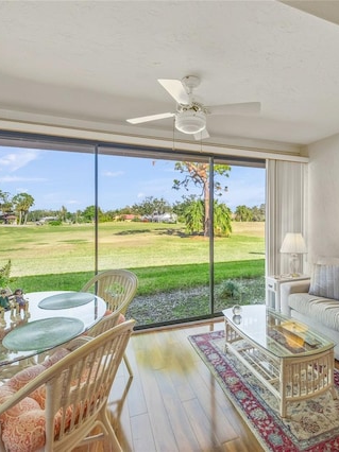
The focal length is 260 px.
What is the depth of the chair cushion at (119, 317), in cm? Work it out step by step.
Edges: (104, 314), (125, 321)
Real span ≈ 16.8 cm
Span in the image = √((125 - 104)² + (321 - 314)²) = 22 px
Distance from the camera = focal length × real span / span in the image = 260 × 16.8 / 22 = 198.5 cm
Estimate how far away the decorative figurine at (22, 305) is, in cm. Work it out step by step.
Edges: (19, 288), (23, 319)
Real span ≈ 21.5 cm
Span in the image = √((23 - 19)² + (319 - 288)²) = 31 px
Distance from the camera = focal length × real span / span in the image = 260 × 21.5 / 31 = 180.3 cm
